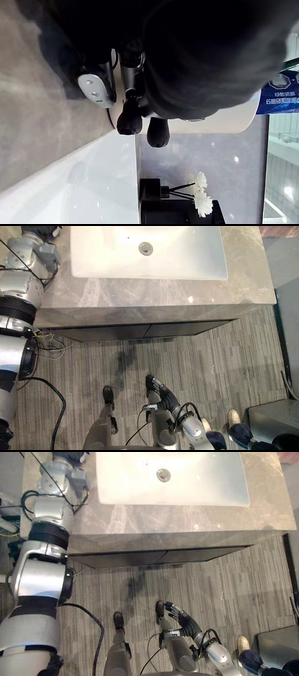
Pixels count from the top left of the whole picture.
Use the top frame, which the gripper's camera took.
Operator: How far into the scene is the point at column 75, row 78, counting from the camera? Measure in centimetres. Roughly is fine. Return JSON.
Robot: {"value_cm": 9}
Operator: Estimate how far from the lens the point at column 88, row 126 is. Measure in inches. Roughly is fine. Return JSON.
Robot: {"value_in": 6}
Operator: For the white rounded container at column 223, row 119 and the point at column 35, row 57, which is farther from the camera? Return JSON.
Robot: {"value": "white rounded container at column 223, row 119"}
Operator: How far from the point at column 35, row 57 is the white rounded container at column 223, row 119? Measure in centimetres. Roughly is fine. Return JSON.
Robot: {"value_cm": 16}
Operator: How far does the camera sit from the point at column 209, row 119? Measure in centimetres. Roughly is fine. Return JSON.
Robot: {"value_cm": 16}
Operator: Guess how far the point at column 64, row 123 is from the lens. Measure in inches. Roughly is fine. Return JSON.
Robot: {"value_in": 4}
